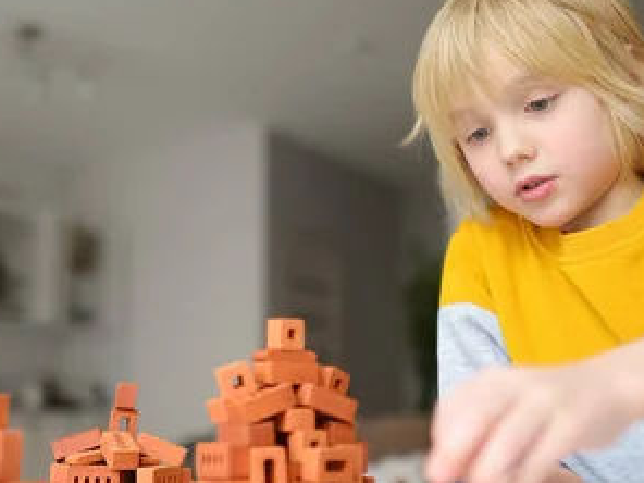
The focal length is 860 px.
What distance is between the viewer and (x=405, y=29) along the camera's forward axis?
376 centimetres

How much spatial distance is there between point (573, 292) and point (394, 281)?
540 cm

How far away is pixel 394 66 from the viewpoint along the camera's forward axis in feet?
13.5

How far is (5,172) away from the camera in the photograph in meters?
5.24

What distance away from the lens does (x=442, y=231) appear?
20.0 ft

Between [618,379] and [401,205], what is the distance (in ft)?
19.5

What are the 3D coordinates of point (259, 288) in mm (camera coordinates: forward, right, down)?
(4735, -344, 259)

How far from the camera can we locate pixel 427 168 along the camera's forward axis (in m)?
5.83

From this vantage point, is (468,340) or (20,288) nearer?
(468,340)

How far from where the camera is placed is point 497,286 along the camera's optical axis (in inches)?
36.1

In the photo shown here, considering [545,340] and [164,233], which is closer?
[545,340]

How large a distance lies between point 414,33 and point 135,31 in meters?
1.20

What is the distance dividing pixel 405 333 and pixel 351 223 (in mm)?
902

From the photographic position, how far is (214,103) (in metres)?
4.56

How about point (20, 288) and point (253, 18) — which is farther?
point (20, 288)

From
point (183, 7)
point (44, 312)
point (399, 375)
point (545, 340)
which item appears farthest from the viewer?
point (399, 375)

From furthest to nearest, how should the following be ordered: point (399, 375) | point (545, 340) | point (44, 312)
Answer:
point (399, 375) → point (44, 312) → point (545, 340)

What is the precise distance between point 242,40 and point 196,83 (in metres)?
0.56

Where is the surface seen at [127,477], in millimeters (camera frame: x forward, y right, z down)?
(782, -180, 218)

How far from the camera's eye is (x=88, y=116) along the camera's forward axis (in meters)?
4.61

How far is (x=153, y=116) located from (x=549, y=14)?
4.10 m

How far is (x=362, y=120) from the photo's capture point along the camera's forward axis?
490 centimetres

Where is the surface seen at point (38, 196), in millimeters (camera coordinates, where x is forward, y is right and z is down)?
(5422, -1806, -282)
